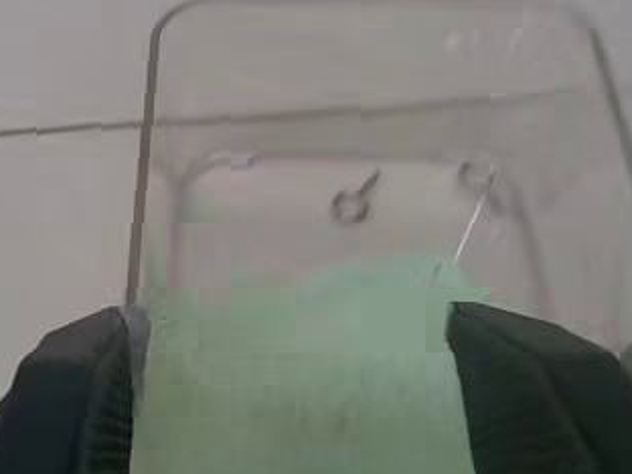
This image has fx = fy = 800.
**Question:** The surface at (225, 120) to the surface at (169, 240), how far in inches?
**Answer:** Approx. 1.9in.

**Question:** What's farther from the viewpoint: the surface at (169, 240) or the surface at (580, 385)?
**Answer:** The surface at (169, 240).

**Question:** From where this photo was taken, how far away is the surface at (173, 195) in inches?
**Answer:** Approx. 9.2in.

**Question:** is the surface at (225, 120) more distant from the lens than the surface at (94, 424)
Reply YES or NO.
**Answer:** YES.

